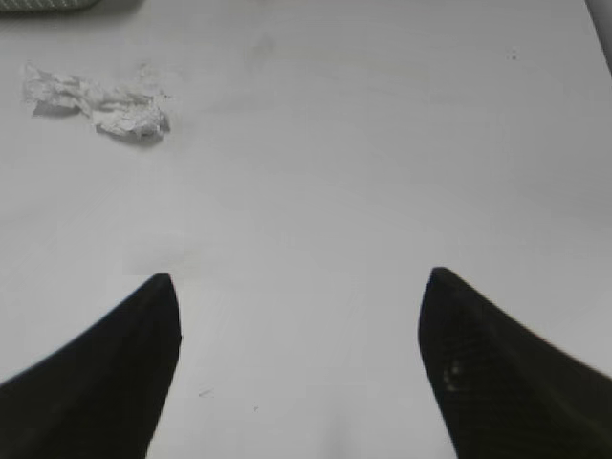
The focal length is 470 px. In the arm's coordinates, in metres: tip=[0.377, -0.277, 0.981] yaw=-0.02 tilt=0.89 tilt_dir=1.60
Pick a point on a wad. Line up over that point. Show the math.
Wad: at (97, 100)
Where the gripper would land: (316, 393)
Error right in the picture ≈ -0.172 m
Error up in the picture ≈ 0.225 m
Picture right, in the arm's axes = (cos(yaw), sin(yaw)) = (cos(-0.02), sin(-0.02)) = (1.000, -0.020)
Picture up, in the arm's axes = (-sin(yaw), cos(yaw)) = (0.020, 1.000)
Move = error right * picture right + error up * picture up = -0.172 * (1.000, -0.020) + 0.225 * (0.020, 1.000) = (-0.167, 0.228) m
Goal = tip + move = (0.377, -0.277) + (-0.167, 0.228) = (0.210, -0.049) m
Distance to move = sqrt((-0.167)^2 + 0.228^2) = 0.283 m
Lined up to begin with (within 0.02 m)? 0.283 >= 0.02, so no
